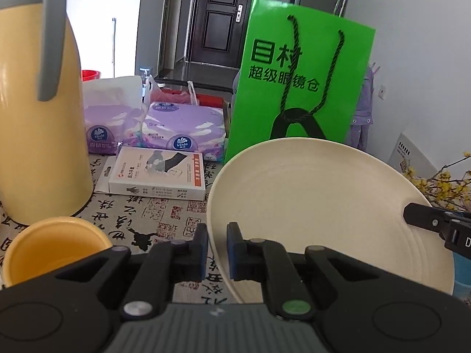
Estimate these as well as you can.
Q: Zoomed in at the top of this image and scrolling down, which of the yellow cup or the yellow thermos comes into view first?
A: the yellow thermos
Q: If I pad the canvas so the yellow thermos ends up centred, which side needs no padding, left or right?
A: right
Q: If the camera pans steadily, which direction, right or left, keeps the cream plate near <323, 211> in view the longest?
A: right
